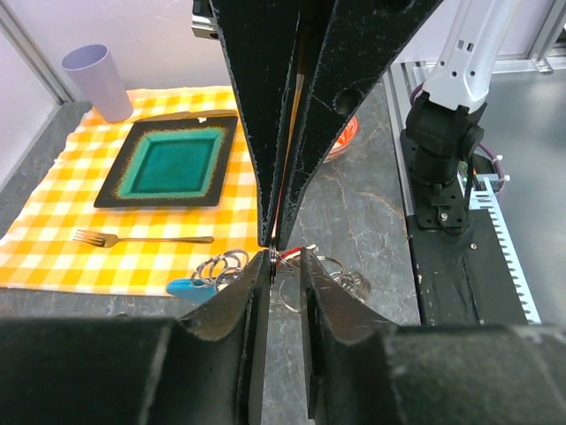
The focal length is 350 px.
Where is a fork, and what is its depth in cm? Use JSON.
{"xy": [141, 238], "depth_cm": 52.0}
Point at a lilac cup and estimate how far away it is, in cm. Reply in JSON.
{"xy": [97, 80], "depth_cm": 62.1}
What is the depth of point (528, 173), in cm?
51.8
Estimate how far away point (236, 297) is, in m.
0.093
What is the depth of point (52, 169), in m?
0.636
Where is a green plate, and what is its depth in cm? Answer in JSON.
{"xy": [168, 164], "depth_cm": 59.8}
